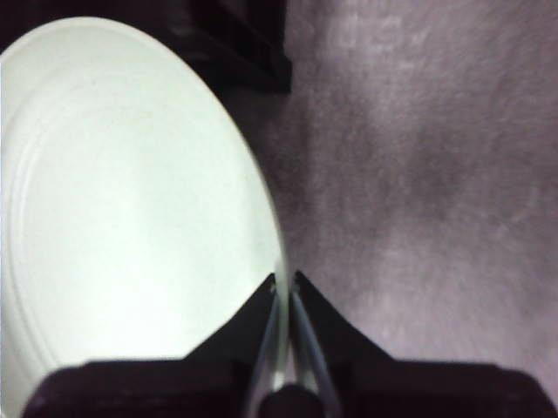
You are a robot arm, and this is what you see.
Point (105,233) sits 183mm from the camera.
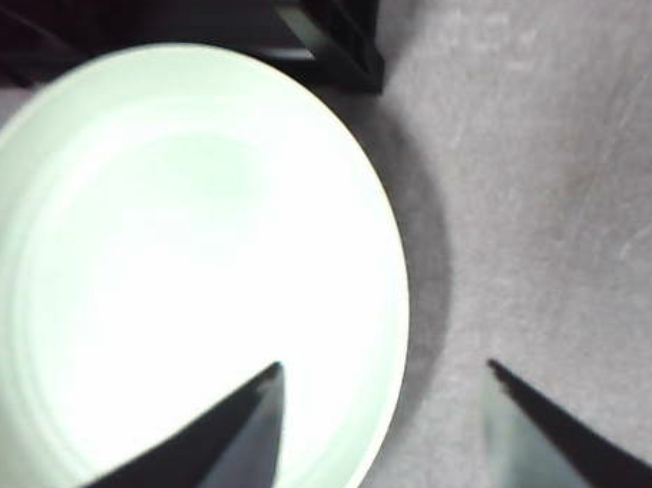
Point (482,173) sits 229mm from the camera.
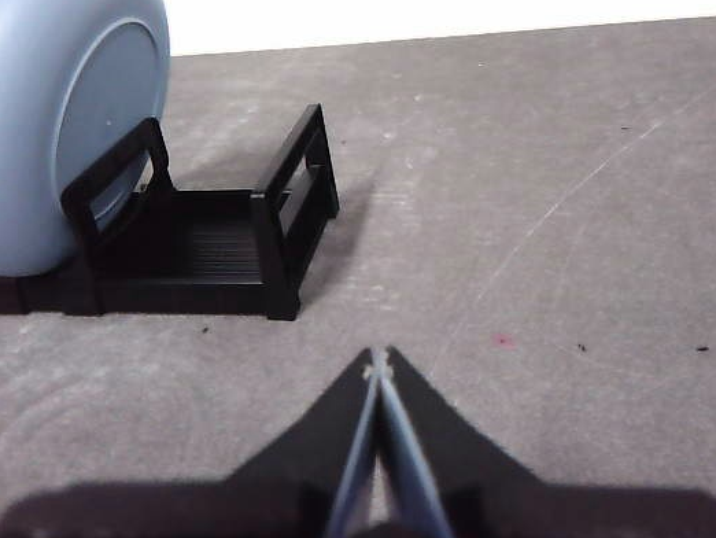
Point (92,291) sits 356mm from the camera.
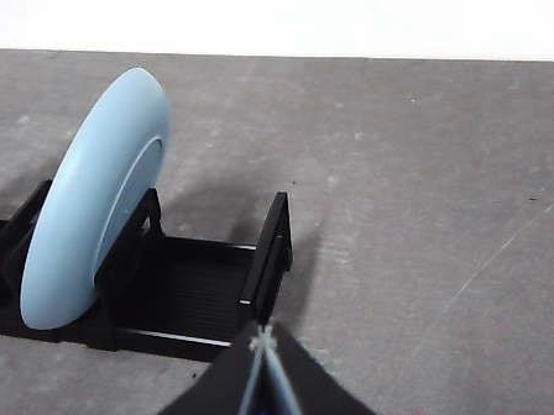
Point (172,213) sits 546mm from the camera.
